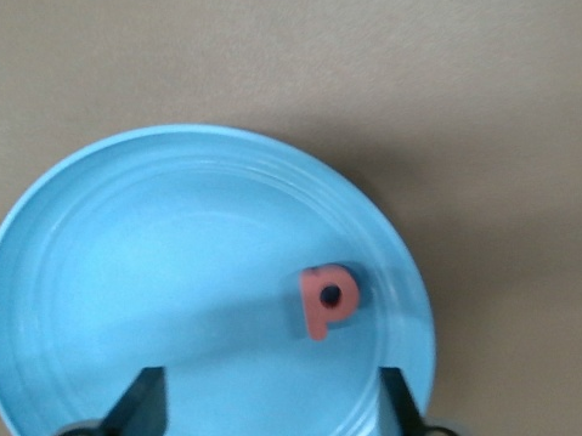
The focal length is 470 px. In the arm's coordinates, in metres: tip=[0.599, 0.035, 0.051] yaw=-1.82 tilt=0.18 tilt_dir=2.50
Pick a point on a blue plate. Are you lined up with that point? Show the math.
Blue plate: at (158, 250)
Where the gripper would land: (286, 315)
Error right in the picture ≈ -0.058 m
Error up in the picture ≈ 0.031 m
Picture right, in the arm's axes = (cos(yaw), sin(yaw)) = (cos(-1.82), sin(-1.82)) = (-0.247, -0.969)
Picture up, in the arm's axes = (-sin(yaw), cos(yaw)) = (0.969, -0.247)
Move = error right * picture right + error up * picture up = -0.058 * (-0.247, -0.969) + 0.031 * (0.969, -0.247) = (0.044, 0.049) m
Target = tip + move = (0.599, 0.035) + (0.044, 0.049) = (0.643, 0.084) m
Length of the move = sqrt(0.044^2 + 0.049^2) = 0.066 m
Lined up (within 0.02 m)? 0.066 >= 0.02, so no
